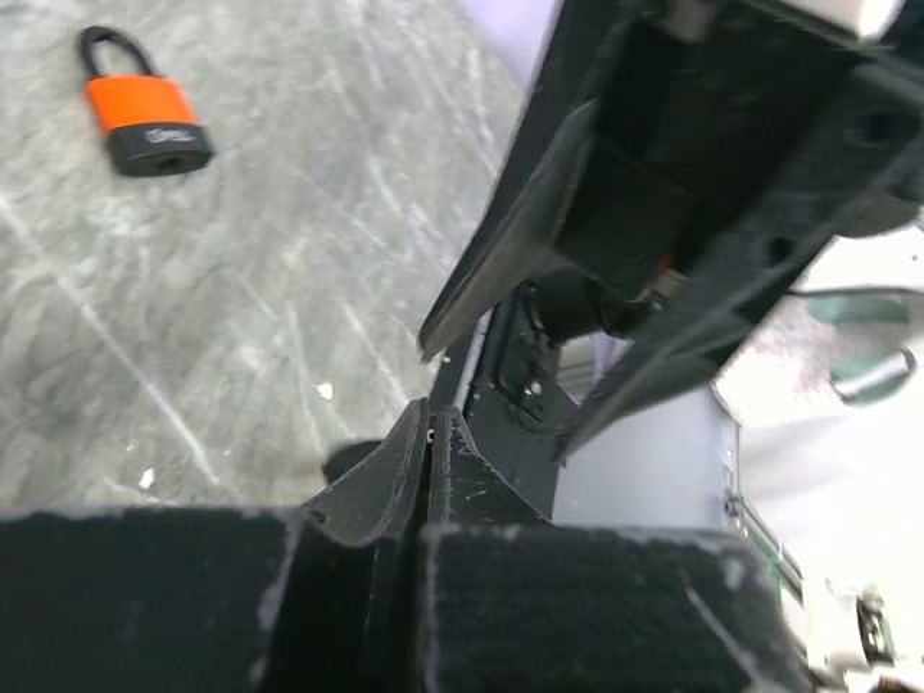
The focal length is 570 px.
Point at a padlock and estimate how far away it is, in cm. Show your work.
Location: (155, 137)
Edge pixels: (115, 29), (169, 174)
Size in the image = sqrt((169 - 115)^2 + (174 - 29)^2) = 155 px
Actual size ≈ 7.3 cm
Depth = focal length * actual size / size in the image = 570 * 7.3 / 155 = 26.8 cm
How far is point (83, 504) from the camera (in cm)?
22.9
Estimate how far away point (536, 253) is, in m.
0.192
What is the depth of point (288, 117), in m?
0.354
